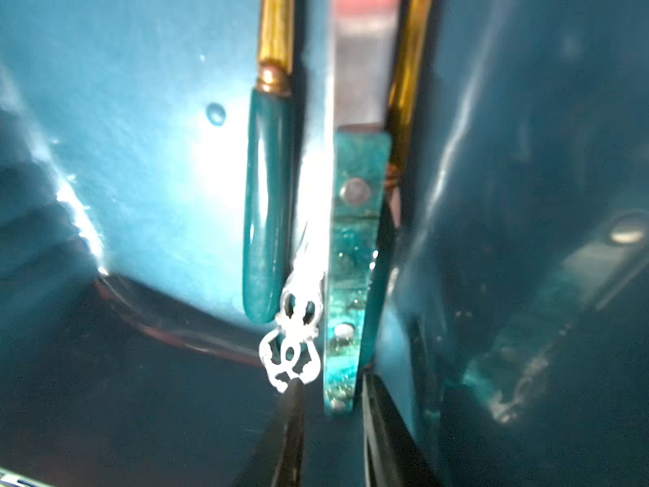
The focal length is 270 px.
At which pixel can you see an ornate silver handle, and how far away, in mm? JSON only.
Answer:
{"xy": [290, 350], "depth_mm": 110}

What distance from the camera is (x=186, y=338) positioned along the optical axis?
0.134 metres

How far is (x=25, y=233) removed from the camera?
105 millimetres

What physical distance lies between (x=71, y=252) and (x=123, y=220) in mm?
33

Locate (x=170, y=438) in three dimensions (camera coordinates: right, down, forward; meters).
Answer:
(-0.061, 0.072, 0.111)

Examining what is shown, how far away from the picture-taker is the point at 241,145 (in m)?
0.080

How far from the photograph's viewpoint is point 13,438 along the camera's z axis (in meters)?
0.097

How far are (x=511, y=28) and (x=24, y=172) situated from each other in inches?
5.84

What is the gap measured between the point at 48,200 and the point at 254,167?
0.092 meters

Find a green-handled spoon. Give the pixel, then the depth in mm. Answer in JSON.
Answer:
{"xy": [264, 219], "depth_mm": 80}

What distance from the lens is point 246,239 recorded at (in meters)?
0.087

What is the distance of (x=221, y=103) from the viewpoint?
7.4cm

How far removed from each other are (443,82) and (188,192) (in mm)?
82

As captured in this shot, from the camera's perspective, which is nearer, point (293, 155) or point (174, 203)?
point (293, 155)

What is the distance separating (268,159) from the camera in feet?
0.231

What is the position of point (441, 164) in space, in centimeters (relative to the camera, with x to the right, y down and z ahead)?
(3.0, -1.9, 7.0)

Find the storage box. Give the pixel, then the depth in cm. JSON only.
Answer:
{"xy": [138, 168], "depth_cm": 9.2}

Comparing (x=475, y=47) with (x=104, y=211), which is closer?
(x=475, y=47)

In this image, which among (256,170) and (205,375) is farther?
(205,375)

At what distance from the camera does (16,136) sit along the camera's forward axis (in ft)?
0.296
